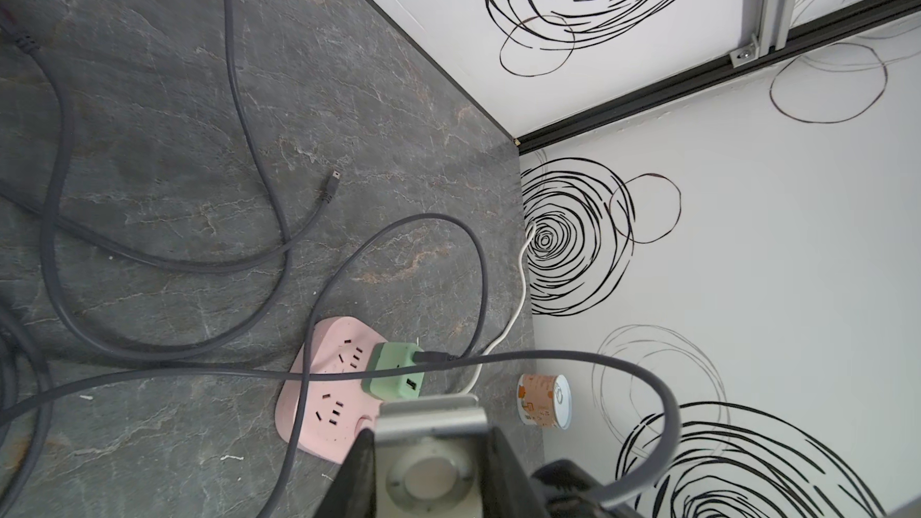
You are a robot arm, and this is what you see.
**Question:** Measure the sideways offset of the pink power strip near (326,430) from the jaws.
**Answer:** 7.9 centimetres to the left

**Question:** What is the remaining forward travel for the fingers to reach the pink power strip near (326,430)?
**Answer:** 11.2 centimetres

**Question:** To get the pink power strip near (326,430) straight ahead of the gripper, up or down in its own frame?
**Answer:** down

